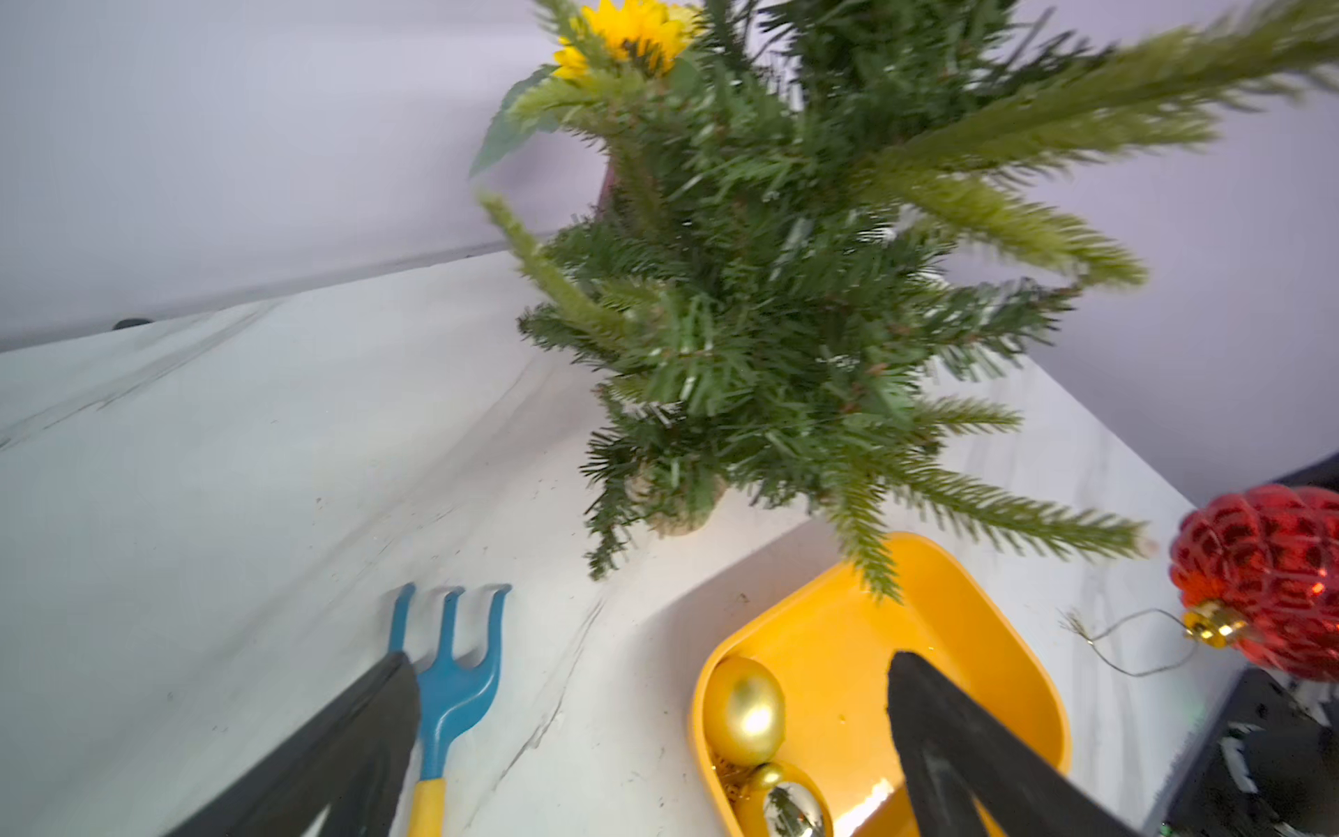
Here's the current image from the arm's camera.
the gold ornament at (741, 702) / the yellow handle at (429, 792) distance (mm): 187
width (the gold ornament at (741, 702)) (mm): 52
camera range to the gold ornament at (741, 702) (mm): 296
